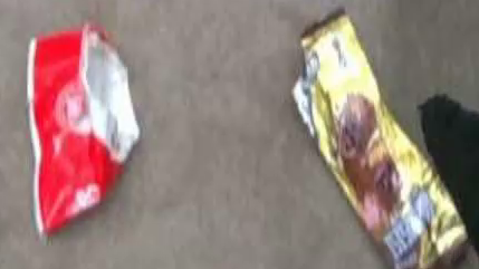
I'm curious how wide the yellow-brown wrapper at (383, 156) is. Around 7.3 centimetres.
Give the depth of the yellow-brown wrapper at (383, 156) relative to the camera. Around 48.7 centimetres.
